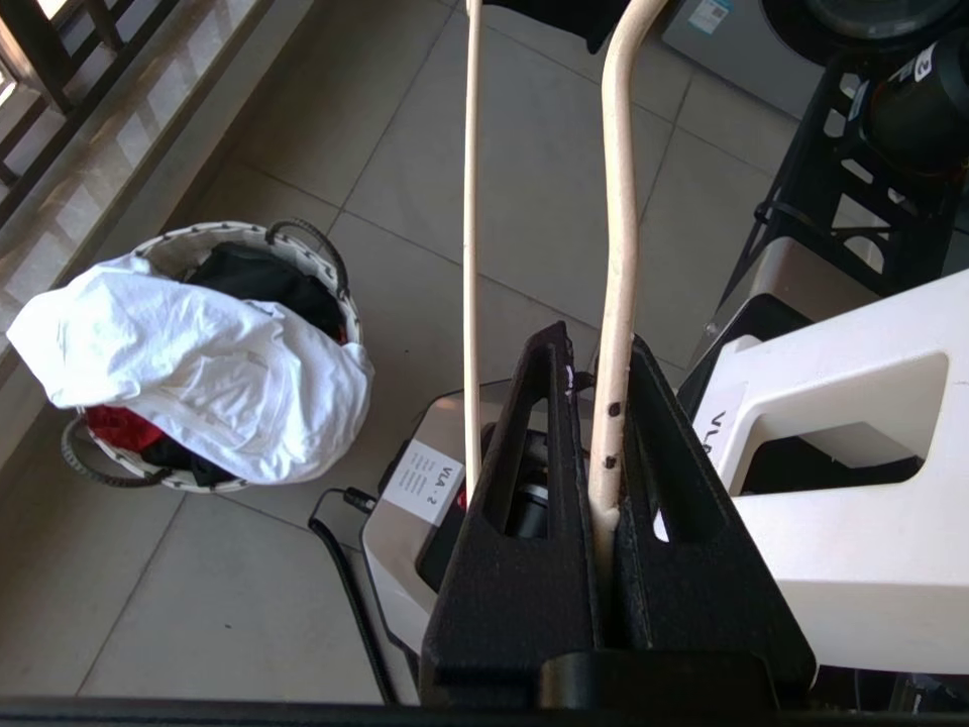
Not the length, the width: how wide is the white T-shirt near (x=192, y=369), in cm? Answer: around 19.1 centimetres
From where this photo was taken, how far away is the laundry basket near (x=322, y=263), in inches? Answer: around 36.2 inches
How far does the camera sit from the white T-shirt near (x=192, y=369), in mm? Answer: around 788 millimetres
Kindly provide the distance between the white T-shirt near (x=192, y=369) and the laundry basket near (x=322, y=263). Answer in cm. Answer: around 23.1 centimetres
